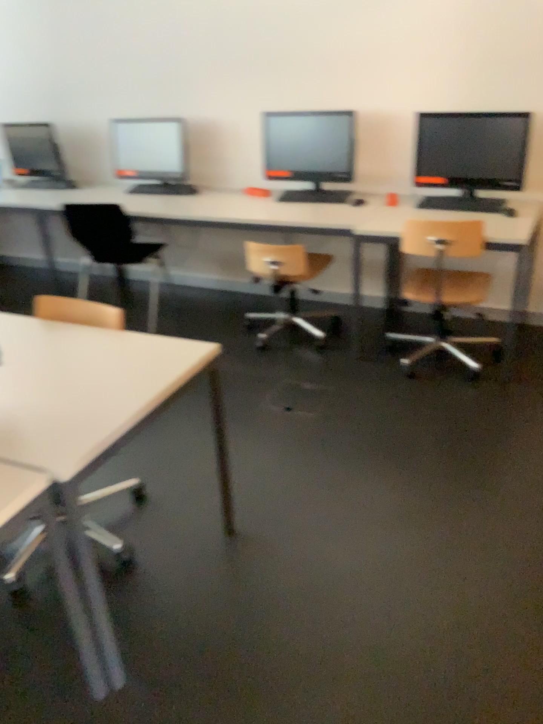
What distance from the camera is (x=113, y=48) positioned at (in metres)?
4.09

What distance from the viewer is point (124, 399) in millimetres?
1606

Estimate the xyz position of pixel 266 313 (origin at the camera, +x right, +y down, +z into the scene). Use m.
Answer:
(-0.03, -0.26, 3.96)

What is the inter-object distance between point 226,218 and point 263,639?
2312mm

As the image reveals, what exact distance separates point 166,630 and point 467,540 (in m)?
1.03

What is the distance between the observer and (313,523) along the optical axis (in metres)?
2.20

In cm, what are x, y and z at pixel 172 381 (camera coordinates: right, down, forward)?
(-28, 8, 173)

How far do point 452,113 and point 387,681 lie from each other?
282 centimetres

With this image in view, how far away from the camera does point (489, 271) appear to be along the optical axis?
3.18 m

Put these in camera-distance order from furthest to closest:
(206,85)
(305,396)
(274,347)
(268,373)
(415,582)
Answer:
(206,85) → (274,347) → (268,373) → (305,396) → (415,582)

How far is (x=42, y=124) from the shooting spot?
14.7ft

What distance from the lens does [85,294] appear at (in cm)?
464

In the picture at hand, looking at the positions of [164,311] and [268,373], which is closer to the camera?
[268,373]

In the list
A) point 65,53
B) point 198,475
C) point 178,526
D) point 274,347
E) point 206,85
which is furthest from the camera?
point 65,53

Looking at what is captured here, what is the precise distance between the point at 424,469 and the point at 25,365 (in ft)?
5.11

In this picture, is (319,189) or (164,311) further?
(164,311)

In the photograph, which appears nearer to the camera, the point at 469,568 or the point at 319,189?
the point at 469,568

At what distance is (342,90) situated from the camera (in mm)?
3648

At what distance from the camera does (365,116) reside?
3619mm

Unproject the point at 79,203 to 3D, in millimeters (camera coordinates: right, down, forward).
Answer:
(-1128, -888, 3602)

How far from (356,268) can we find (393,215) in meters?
0.89

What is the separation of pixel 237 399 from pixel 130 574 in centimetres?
117

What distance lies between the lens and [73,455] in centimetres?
139
